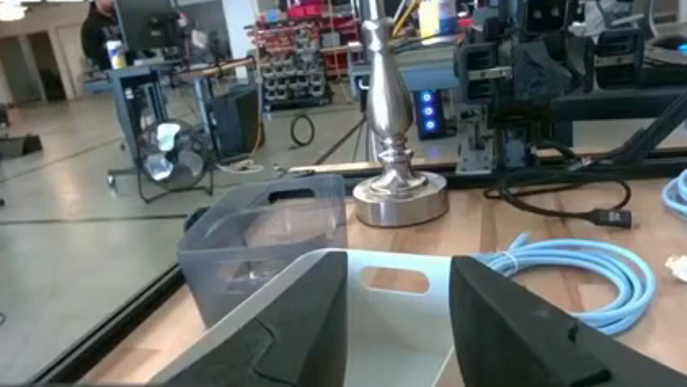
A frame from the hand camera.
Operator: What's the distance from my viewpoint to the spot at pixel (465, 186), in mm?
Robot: 563
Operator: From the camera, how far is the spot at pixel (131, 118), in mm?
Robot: 3510
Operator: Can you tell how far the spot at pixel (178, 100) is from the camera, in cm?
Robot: 391.9
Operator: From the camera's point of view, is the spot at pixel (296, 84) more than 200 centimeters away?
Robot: yes
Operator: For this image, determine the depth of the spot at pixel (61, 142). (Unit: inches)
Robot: 163.1
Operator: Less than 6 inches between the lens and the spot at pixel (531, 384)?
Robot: yes
